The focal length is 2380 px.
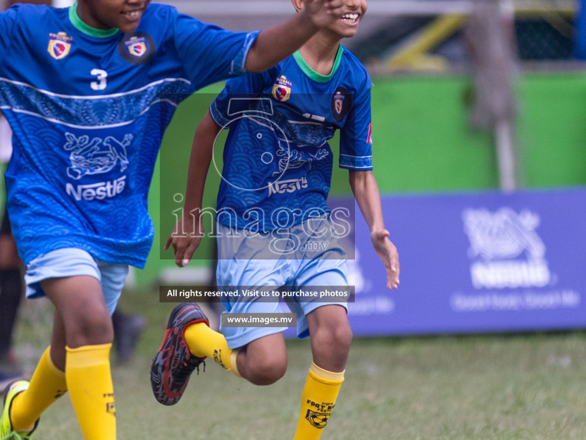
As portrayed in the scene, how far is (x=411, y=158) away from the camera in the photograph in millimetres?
20312

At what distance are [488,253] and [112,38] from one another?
10.2m

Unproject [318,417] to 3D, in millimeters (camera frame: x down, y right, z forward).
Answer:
(635, 81, 7677)

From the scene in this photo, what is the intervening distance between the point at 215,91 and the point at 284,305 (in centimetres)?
414

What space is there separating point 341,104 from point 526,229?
9678mm

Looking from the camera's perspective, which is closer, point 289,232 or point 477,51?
point 289,232

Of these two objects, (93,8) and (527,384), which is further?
(527,384)

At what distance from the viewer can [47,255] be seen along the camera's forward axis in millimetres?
6963

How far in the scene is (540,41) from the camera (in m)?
23.7

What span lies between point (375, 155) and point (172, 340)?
38.4 feet

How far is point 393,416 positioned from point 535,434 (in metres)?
1.43

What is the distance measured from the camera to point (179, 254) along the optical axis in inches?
327

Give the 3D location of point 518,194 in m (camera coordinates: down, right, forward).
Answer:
(-0.18, 1.66, 17.62)

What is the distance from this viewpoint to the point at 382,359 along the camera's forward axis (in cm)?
1547

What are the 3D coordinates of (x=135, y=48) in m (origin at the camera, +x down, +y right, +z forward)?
(-0.53, -0.48, 7.28)

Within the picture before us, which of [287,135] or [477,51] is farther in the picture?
[477,51]

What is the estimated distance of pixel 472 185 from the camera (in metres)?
20.4

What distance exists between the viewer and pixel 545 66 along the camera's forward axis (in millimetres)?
21281

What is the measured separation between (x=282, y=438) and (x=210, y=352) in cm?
211

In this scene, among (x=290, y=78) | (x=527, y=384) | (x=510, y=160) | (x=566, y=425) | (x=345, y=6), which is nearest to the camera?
(x=345, y=6)

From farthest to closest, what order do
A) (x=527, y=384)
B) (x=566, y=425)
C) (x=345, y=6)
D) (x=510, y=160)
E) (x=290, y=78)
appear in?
(x=510, y=160), (x=527, y=384), (x=566, y=425), (x=290, y=78), (x=345, y=6)

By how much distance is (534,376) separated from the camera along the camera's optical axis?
13.4 m

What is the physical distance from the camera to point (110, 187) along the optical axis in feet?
24.0
